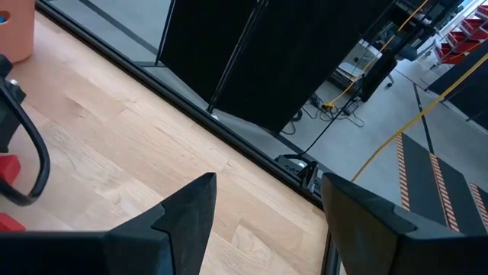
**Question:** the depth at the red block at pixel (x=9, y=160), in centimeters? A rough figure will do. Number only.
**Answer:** 28

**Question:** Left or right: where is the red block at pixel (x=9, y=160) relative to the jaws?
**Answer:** left

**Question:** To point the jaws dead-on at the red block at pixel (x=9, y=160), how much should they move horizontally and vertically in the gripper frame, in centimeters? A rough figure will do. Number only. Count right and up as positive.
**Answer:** (-28, -6)

